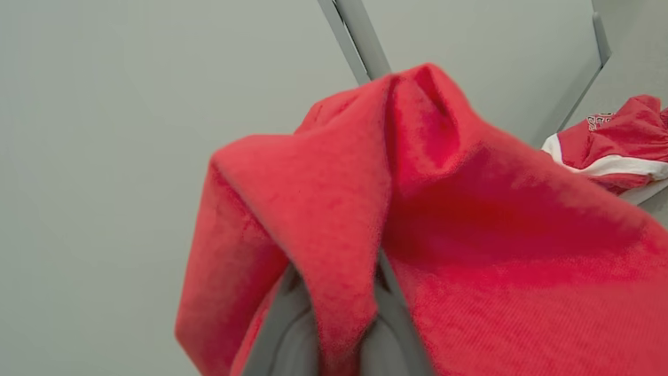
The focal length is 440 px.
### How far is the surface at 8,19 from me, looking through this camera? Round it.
Roughly 39 cm.

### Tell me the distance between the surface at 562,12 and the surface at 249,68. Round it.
roughly 100 cm

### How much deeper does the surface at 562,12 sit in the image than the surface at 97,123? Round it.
73 cm.

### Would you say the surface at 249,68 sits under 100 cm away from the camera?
Yes.

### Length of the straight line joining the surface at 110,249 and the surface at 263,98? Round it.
~28 cm

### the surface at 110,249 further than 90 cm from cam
No.

